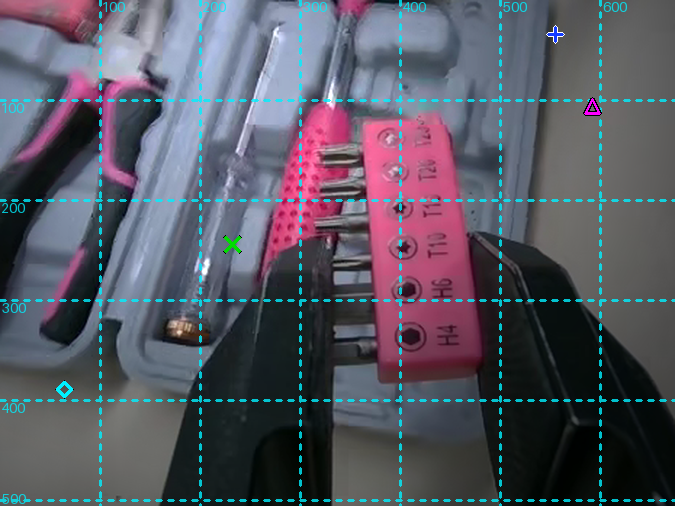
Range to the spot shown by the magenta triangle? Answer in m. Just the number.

0.207

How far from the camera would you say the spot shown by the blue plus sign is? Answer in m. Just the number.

0.224

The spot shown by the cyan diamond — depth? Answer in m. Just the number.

0.196

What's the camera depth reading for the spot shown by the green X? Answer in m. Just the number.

0.199

